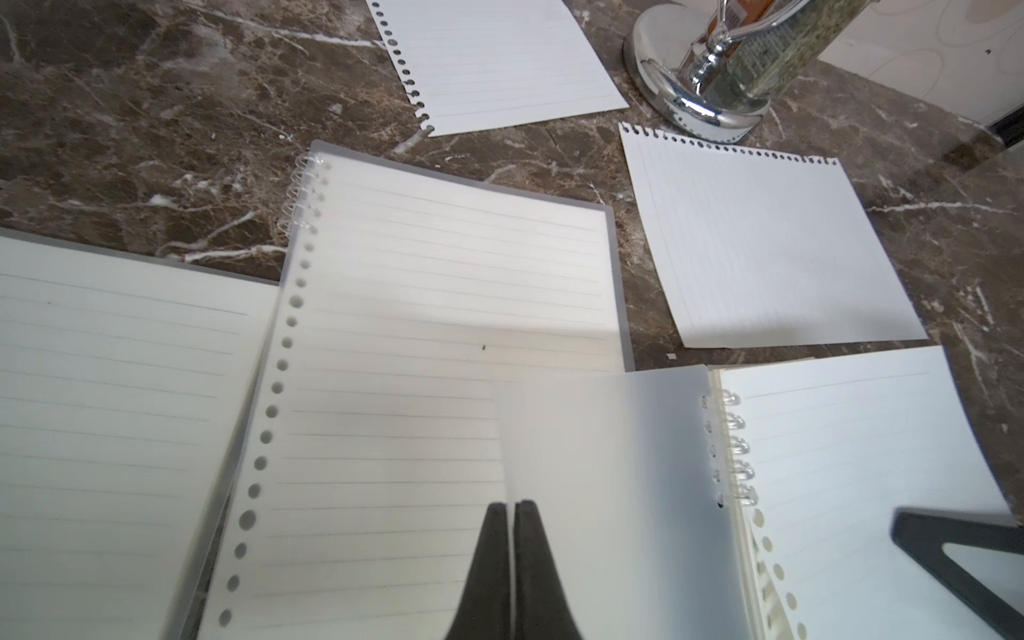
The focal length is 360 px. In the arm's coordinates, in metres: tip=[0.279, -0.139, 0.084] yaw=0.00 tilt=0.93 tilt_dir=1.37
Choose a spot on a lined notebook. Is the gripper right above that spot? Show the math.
Lined notebook: pixel (496, 63)
Where the gripper would land: (465, 511)
Gap right in the image ≈ 0.009 m
Gap up in the image ≈ 0.290 m
Image right, in the arm's axes = (cos(yaw), sin(yaw)) = (cos(0.00), sin(0.00)) = (1.000, 0.000)
Image up, in the arm's axes = (-sin(yaw), cos(yaw)) = (0.000, 1.000)
Move = gap right × image right + gap up × image up = 0.009 × (1.000, 0.000) + 0.290 × (0.000, 1.000) = (0.009, 0.290) m
Goal = tip + move = (0.279, -0.139) + (0.009, 0.290) = (0.288, 0.151) m
Length of the move = √(0.009² + 0.290²) = 0.290 m
Lined up (within 0.02 m)? 0.290 ≥ 0.02, so no
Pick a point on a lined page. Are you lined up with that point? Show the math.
Lined page: pixel (133, 341)
Where the gripper would land: (465, 511)
Gap right in the image ≈ -0.142 m
Gap up in the image ≈ 0.061 m
Image right, in the arm's axes = (cos(yaw), sin(yaw)) = (cos(0.00), sin(0.00)) = (1.000, 0.000)
Image up, in the arm's axes = (-sin(yaw), cos(yaw)) = (0.000, 1.000)
Move = gap right × image right + gap up × image up = -0.142 × (1.000, 0.000) + 0.061 × (0.000, 1.000) = (-0.142, 0.061) m
Goal = tip + move = (0.279, -0.139) + (-0.142, 0.061) = (0.137, -0.078) m
Length of the move = √((-0.142)² + 0.061²) = 0.155 m
Lined up (within 0.02 m)? 0.155 ≥ 0.02, so no
